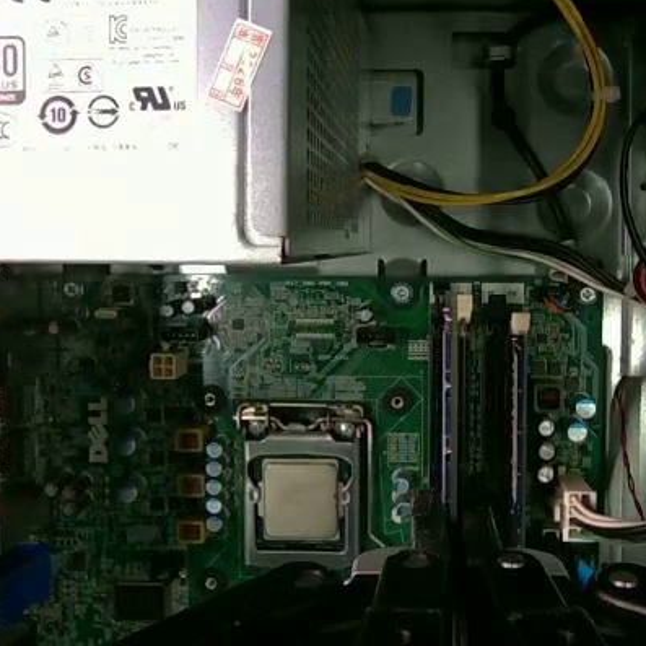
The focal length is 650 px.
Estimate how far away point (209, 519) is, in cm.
25.2
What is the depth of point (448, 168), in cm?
26.3
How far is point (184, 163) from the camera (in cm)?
11.3
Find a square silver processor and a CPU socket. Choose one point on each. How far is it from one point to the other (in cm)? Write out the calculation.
Square silver processor: at (300, 503), depth ≈ 25.1 cm
CPU socket: at (306, 451), depth ≈ 25.1 cm
Gap in the image plane ≈ 2.1 cm
Depth gap = 25.1 − 25.1 = 0.0 cm
Distance = √(gap in the image plane² + depth gap²) = √(2.1² + 0.0²) = 2.1 cm
